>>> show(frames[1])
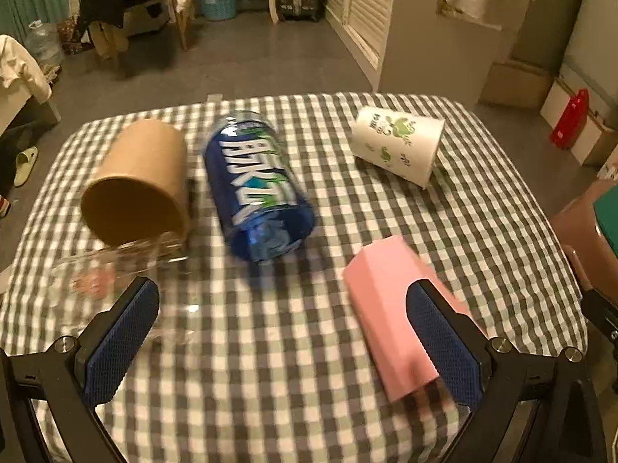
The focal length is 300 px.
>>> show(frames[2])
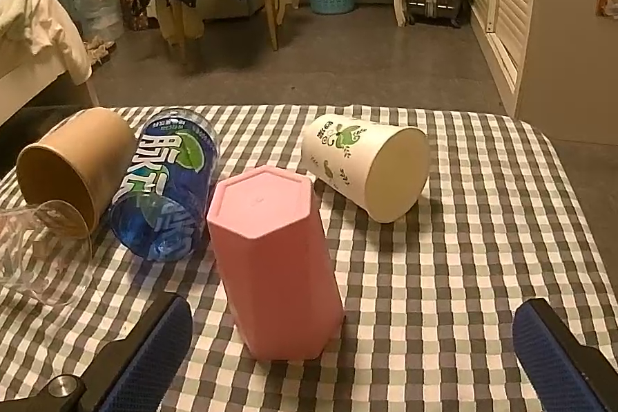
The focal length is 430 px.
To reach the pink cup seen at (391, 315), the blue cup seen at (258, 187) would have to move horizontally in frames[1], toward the right.
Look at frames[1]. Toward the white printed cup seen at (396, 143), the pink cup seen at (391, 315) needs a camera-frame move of 4.0 cm to the right, 11.6 cm up and 9.8 cm forward.
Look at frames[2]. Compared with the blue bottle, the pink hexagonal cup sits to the right in the photo.
